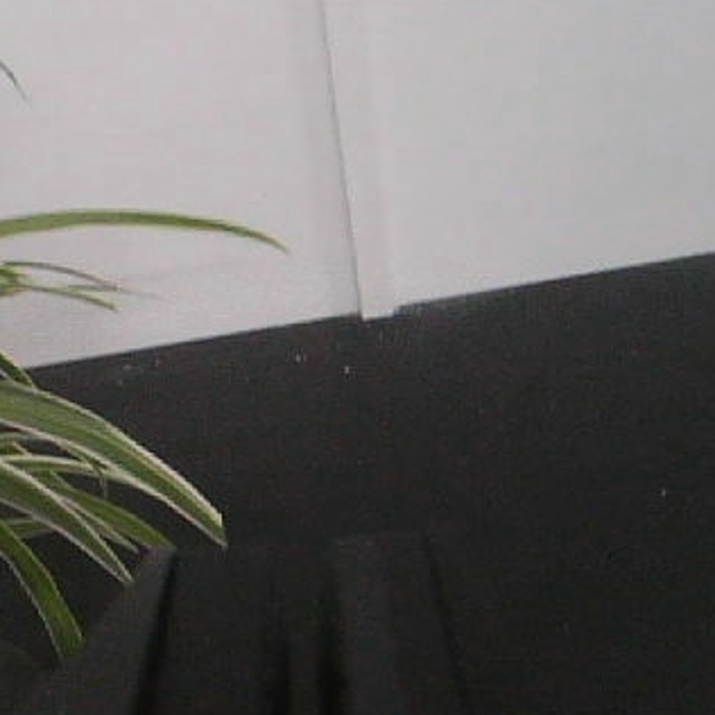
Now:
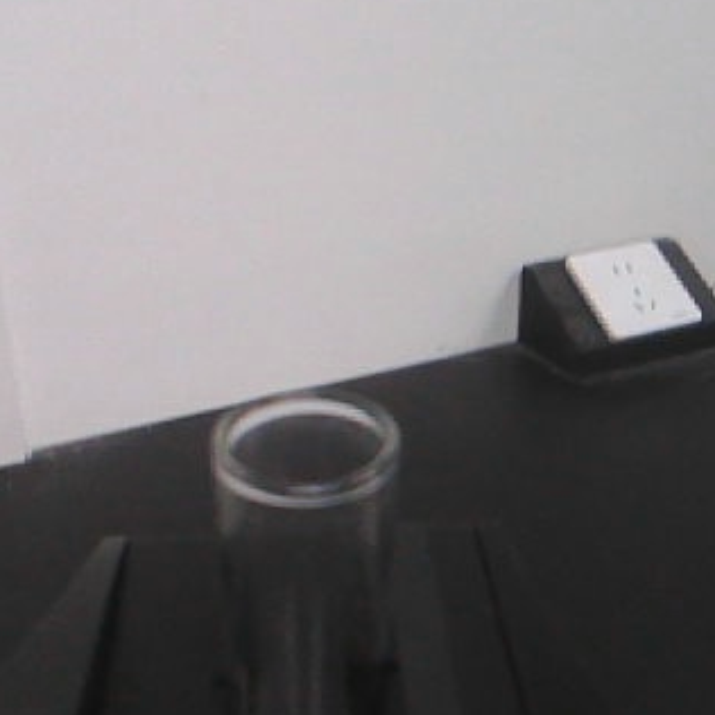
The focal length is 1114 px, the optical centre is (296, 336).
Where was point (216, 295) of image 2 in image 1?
[591, 157]
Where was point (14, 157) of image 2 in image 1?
[402, 14]
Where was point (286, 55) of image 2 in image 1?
out of view
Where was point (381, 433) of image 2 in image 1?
moved
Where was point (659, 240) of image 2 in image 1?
out of view
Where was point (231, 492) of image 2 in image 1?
moved
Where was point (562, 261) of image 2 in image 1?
out of view
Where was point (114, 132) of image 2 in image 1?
out of view
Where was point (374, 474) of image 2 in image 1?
moved
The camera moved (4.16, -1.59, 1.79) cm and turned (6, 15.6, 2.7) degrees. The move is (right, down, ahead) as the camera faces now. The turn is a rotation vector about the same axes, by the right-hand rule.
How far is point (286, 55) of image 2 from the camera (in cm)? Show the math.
Same point in image 1: out of view, so can't triangulate
Depth ≈ 77.9 cm
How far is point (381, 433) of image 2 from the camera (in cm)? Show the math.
Same point in image 1: it moved, so can't triangulate
Depth ≈ 10.0 cm
